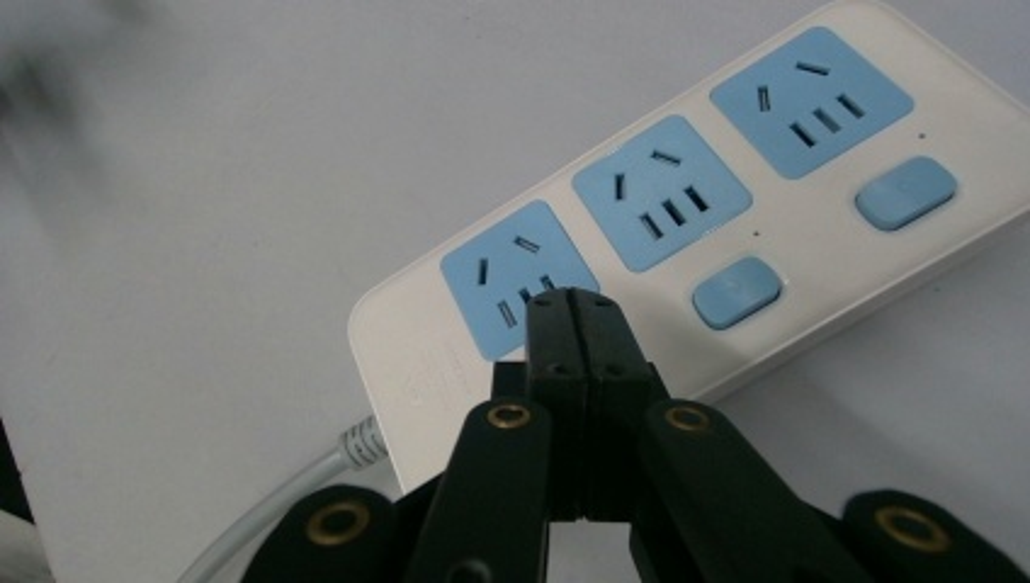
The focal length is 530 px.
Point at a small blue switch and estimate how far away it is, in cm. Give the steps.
Pixel: (742, 287)
Opposite edges: (699, 314), (774, 269)
Apparent span = √((774 − 699)² + (314 − 269)²) = 87 px
Actual span ≈ 1.9 cm
Distance = focal length × actual span / apparent span = 530 × 1.9 / 87 = 11.6 cm
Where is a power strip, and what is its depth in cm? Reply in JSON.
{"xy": [824, 176], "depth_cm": 12.1}
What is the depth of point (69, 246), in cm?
25.2
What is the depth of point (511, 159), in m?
0.186
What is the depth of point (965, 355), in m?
0.125
